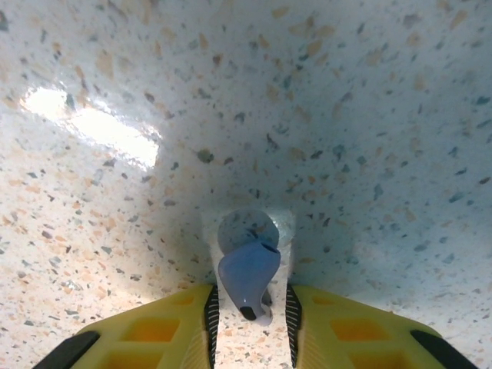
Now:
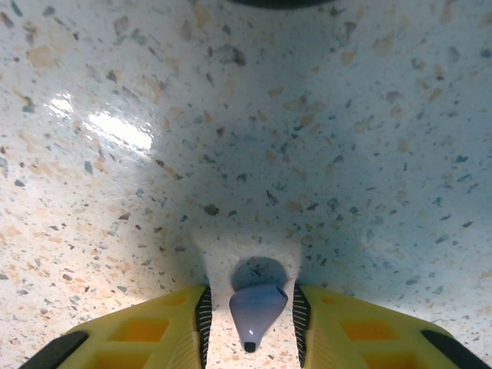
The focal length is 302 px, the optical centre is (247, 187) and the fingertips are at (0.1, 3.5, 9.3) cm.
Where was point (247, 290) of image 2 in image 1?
[240, 249]
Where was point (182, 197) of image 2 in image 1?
[173, 140]
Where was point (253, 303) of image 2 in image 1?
[248, 264]
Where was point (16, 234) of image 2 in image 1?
out of view
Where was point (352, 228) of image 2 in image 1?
[359, 182]
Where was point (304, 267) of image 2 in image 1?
[305, 227]
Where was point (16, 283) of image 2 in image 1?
out of view
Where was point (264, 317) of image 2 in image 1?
[257, 280]
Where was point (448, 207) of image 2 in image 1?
[465, 159]
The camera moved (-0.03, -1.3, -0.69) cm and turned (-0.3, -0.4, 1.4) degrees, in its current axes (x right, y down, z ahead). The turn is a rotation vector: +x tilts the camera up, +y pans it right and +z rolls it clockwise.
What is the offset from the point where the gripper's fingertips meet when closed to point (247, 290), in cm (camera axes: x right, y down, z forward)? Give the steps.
Same point in image 1: (240, 249)
Lens distortion: small
Corrected for the turn = (240, 249) rotated by (0.3, 0.4, -1.4) degrees = (244, 247)
Shift in y = 247 - 290 = -43 px
Pixels from centre = 247 - 187 = 60 px
Depth = (focal length * move down - pixels from centre * move ahead) / shift = (302 * (-1.3) - 60 * (-0.69)) / (-43) = (-392.6 - (-41.4)) / (-43) = -351.2 / (-43) = 8.2 cm
Right of the camera = (x - centre x) * depth / focal length = (247 - 247) * 8.2 / 302 = 0.0 cm
Down from the camera = (y - centre y) * depth / focal length = (290 - 187) * 8.2 / 302 = 2.8 cm
From the fingertips = (right, down, depth) - fingertips = (0.0, 2.8, 8.2) - (0.1, 3.5, 9.3) = (-0.1, -0.7, -1.1) cm
If I closed now, would that point be between the fingertips? maybe
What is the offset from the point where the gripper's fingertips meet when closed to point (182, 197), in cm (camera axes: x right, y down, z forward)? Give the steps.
Same point in image 1: (173, 140)
Lens distortion: small
Corrected for the turn = (173, 140) rotated by (0.3, 0.4, -1.4) degrees = (174, 140)
Shift in y = 140 - 197 = -57 px
Pixels from centre = 140 - 187 = -47 px
Depth = (focal length * move down - pixels from centre * move ahead) / shift = (302 * (-1.3) - (-47) * (-0.69)) / (-57) = (-392.6 - 32.43) / (-57) = -425.03 / (-57) = 7.5 cm
Right of the camera = (x - centre x) * depth / focal length = (182 - 247) * 7.5 / 302 = -1.6 cm
Down from the camera = (y - centre y) * depth / focal length = (197 - 187) * 7.5 / 302 = 0.2 cm
From the fingertips = (right, down, depth) - fingertips = (-1.6, 0.2, 7.5) - (0.1, 3.5, 9.3) = (-1.7, -3.3, -1.8) cm
If I closed now, would that point be between the fingertips? no
